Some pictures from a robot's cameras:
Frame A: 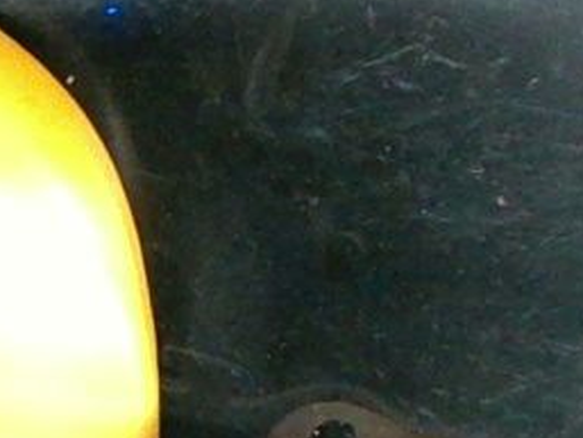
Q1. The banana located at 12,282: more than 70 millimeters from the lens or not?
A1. yes

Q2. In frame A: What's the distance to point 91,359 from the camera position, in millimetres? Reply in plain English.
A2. The camera is separated from point 91,359 by 129 millimeters.

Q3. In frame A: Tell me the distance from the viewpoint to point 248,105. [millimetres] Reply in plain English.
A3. The depth of point 248,105 is 158 millimeters.

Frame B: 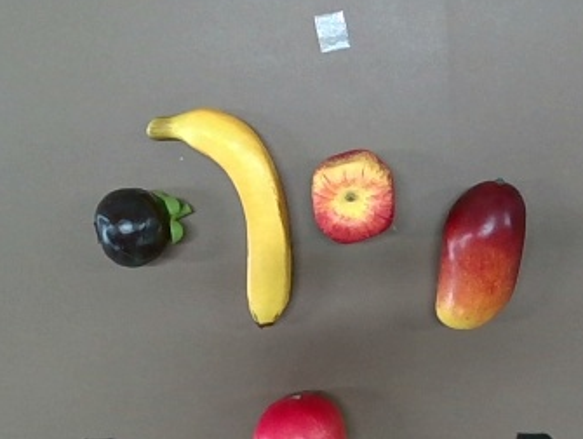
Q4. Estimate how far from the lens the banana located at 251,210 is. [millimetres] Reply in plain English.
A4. Looking through the camera, the banana located at 251,210 is about 533 millimeters away.

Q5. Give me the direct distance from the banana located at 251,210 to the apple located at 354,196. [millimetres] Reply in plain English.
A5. Straight-line distance, the banana located at 251,210 to the apple located at 354,196: 85 millimeters.

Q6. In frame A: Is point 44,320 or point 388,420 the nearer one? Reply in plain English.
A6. Between point 44,320 and point 388,420, the one more in the foreground is point 44,320.

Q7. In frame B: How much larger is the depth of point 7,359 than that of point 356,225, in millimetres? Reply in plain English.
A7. The depth offset of point 7,359 relative to point 356,225 is 118 millimeters.

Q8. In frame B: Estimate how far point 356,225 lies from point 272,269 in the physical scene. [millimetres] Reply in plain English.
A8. Going straight from point 272,269 to point 356,225 covers 82 millimeters.

